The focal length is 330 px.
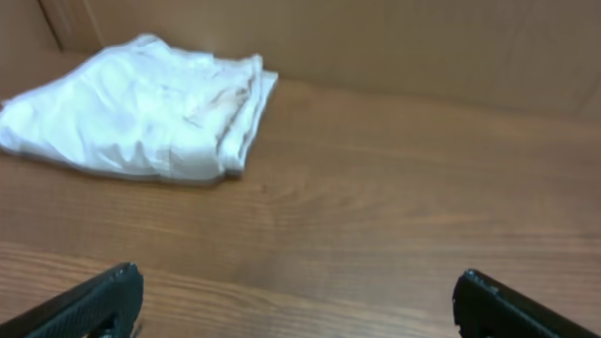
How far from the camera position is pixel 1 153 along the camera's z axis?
1.297ft

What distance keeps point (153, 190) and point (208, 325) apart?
16.8cm

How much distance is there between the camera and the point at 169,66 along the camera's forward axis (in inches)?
20.12

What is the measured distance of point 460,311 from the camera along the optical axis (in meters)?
0.094

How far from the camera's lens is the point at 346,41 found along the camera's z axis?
514 mm

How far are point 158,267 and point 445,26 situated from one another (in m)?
0.484

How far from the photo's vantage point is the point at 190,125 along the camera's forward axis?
34.7 cm

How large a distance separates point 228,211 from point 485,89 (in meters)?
0.451

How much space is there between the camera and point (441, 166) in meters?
0.427

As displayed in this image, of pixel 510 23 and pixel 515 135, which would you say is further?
pixel 515 135

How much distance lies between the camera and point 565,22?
44.8 centimetres

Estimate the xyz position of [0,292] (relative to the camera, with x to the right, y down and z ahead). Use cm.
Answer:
(-24.7, 10.2, 27.2)

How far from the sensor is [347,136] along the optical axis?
0.461 meters

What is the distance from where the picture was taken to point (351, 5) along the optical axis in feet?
1.564

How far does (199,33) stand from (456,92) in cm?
43.7

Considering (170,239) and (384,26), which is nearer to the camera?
(170,239)

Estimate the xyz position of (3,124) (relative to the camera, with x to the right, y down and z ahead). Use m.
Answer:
(-0.340, -0.051, 0.375)

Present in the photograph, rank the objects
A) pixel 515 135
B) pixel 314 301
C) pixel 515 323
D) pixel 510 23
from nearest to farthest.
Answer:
pixel 515 323 → pixel 314 301 → pixel 510 23 → pixel 515 135

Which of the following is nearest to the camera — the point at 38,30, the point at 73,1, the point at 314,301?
the point at 314,301

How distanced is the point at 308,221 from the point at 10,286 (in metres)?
0.264

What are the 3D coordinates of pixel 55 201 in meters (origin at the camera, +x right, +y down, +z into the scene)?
(-0.258, 0.034, 0.346)

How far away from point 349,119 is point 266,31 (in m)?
0.197
